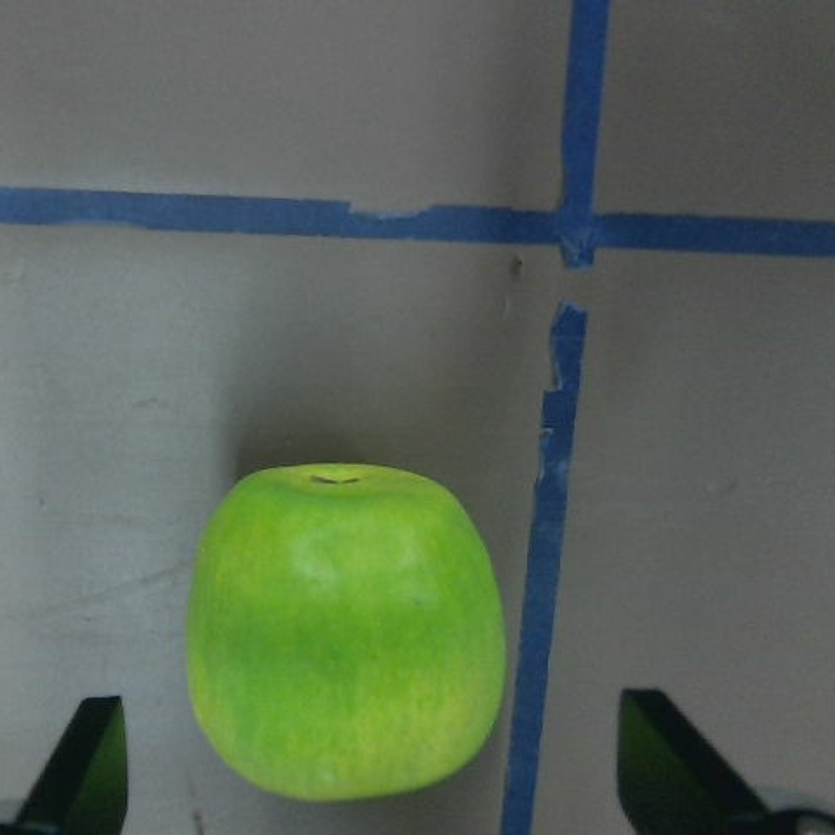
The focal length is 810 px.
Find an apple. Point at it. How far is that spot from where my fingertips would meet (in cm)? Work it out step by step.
Where the fingertips would meet: pixel (366, 710), depth ≈ 16.0 cm
Apple: pixel (345, 635), depth ≈ 17.6 cm
Ahead = object depth − fingertip depth = 17.6 − 16.0 = 1.6 cm
Right of the fingertips ≈ -0.3 cm
Down from the fingertips ≈ -1.1 cm
Distance = √(ahead² + right² + down²) = √(1.6² + (-0.3)² + (-1.1)²) = 2.0 cm
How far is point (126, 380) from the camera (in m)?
0.227
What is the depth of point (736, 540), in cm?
23.7
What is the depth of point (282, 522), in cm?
18.5
